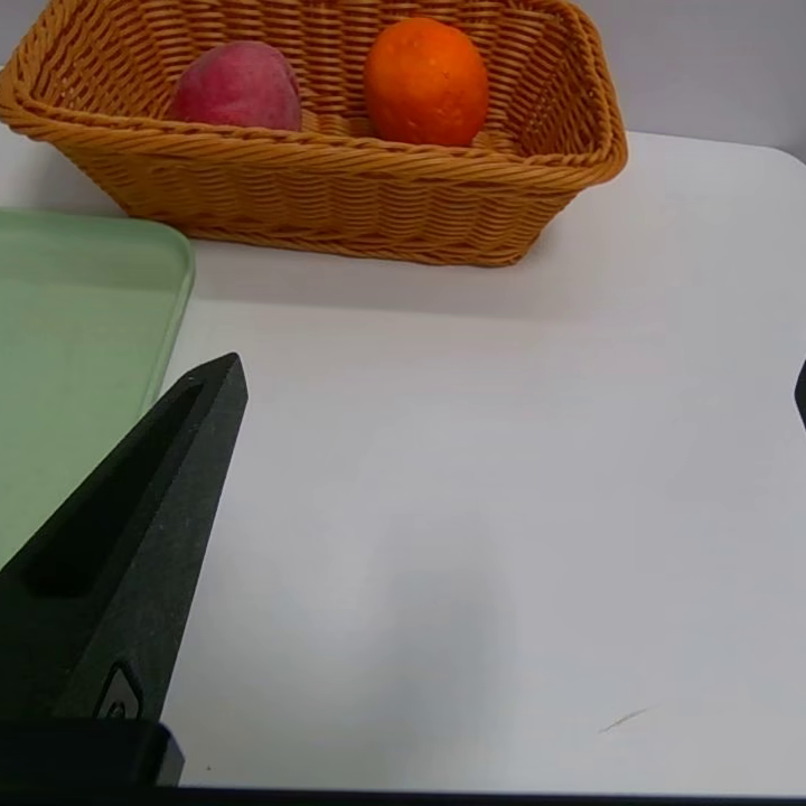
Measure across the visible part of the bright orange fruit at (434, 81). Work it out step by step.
Real size: about 7.0 cm
Edges: (365, 78), (488, 84)
Size in the image = sqrt((488 - 365)^2 + (84 - 78)^2) = 123 px
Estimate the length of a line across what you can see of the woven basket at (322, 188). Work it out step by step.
Real size: about 27.6 cm
Edges: (19, 132), (624, 132)
Size in the image = 624 - 19 = 605 px
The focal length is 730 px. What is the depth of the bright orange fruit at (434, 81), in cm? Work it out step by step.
Distance = focal length * real size / size in the image = 730 * 7.0 / 123 = 41.5 cm
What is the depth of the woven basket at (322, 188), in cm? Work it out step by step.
Distance = focal length * real size / size in the image = 730 * 27.6 / 605 = 33.3 cm
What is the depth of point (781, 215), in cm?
49.0
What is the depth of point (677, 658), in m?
0.283
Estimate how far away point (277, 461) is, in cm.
32.0
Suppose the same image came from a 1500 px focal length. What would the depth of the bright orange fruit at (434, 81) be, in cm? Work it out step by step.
Distance = focal length * real size / size in the image = 1500 * 7.0 / 123 = 85.4 cm
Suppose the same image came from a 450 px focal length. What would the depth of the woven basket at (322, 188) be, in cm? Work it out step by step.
Distance = focal length * real size / size in the image = 450 * 27.6 / 605 = 20.5 cm
